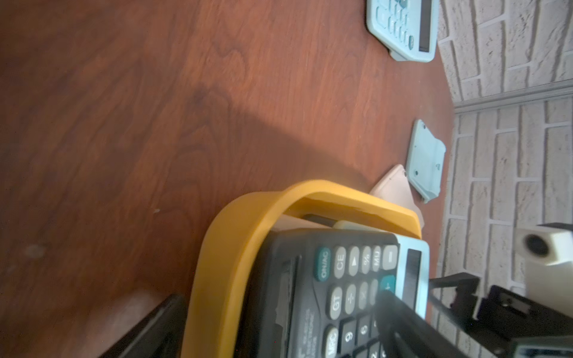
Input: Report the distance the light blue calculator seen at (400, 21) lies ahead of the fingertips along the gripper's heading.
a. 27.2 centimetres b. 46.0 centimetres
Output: a
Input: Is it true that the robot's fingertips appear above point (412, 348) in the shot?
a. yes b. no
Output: a
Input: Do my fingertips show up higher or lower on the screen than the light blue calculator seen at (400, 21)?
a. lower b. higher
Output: a
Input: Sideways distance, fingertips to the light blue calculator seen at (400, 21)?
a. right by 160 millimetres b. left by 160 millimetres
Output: a
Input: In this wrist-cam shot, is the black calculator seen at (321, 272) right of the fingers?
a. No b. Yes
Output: b
